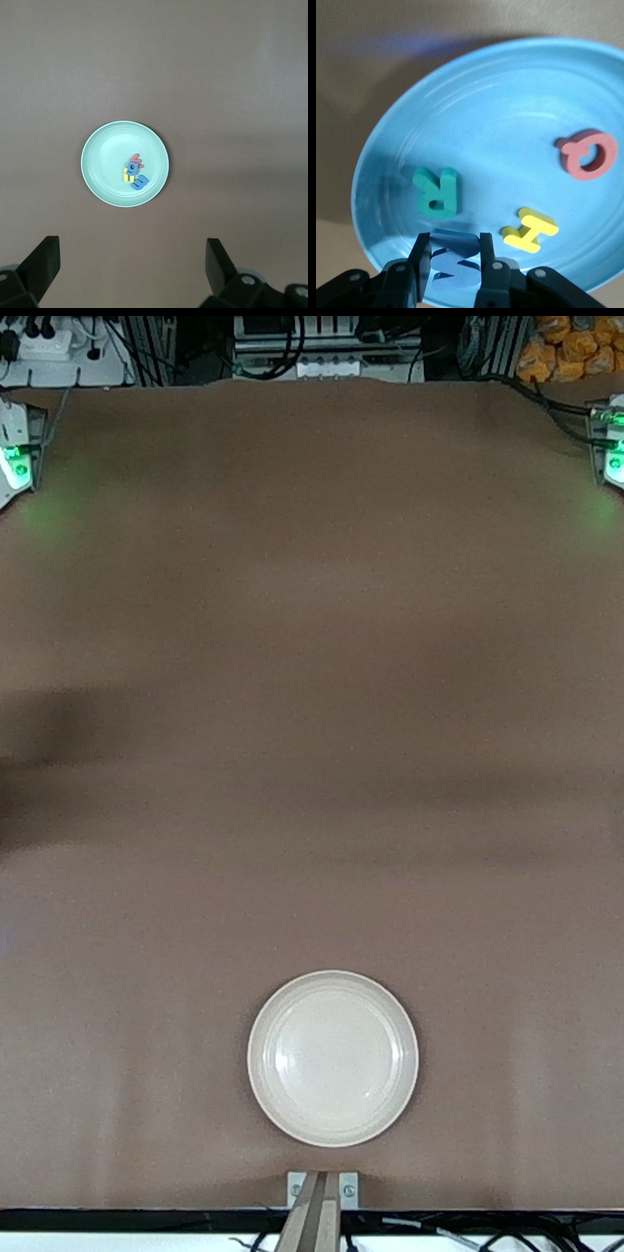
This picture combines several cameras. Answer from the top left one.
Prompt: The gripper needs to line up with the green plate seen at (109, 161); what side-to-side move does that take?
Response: Left: 8.3cm.

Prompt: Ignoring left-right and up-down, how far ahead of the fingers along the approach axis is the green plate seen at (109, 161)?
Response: Approx. 42.3cm.

